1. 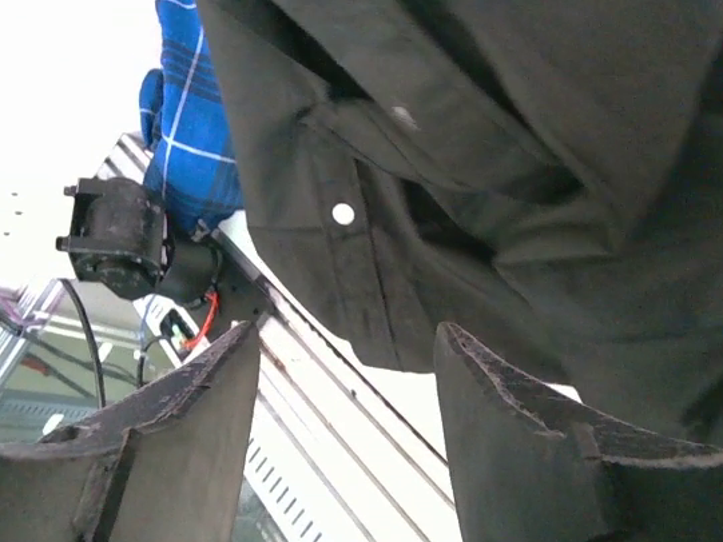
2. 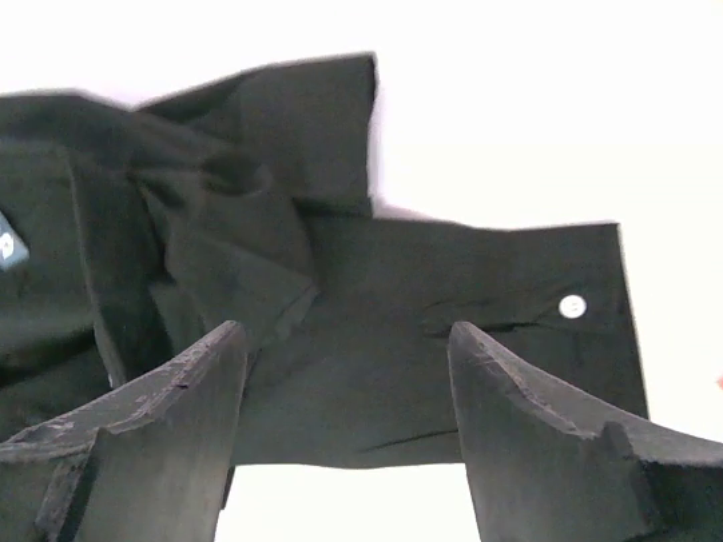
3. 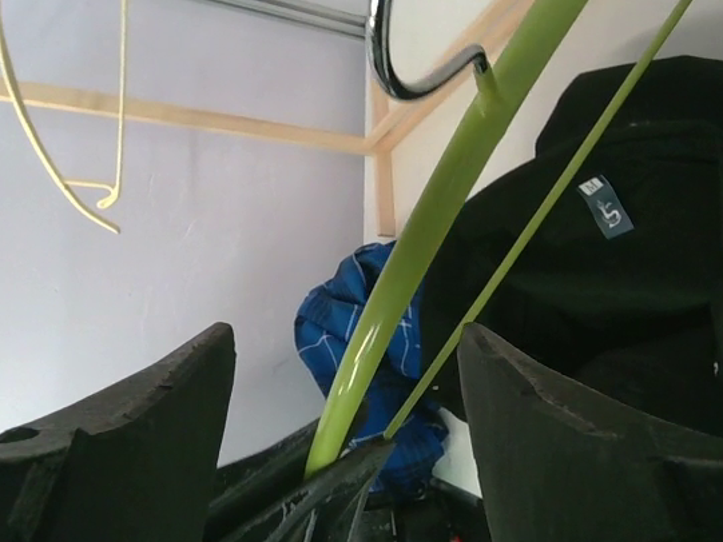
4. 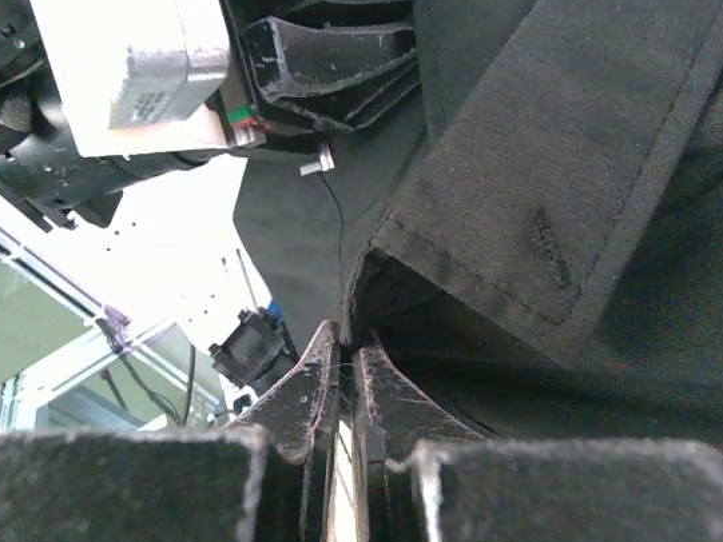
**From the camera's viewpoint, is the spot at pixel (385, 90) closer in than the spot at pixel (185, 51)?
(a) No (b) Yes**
a

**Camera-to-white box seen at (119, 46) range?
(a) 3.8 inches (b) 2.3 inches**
a

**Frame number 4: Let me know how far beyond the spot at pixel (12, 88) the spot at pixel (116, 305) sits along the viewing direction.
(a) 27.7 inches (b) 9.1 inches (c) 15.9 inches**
a

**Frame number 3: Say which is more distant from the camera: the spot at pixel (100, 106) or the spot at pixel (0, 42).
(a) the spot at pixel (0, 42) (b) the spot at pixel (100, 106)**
b

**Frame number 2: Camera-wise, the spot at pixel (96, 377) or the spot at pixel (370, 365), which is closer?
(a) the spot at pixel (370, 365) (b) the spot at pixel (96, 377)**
b

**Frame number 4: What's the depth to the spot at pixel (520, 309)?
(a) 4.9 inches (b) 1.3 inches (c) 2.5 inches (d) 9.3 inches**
a

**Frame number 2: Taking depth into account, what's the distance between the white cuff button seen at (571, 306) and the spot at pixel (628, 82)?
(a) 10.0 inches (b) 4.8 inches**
b

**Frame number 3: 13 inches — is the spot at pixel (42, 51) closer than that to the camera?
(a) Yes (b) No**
b

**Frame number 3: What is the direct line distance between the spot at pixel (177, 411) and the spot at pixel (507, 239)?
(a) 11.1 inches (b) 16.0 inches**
a

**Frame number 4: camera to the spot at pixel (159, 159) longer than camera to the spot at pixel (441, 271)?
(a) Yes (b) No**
a

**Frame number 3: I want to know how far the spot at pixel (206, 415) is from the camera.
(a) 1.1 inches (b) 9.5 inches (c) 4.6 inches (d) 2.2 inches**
c

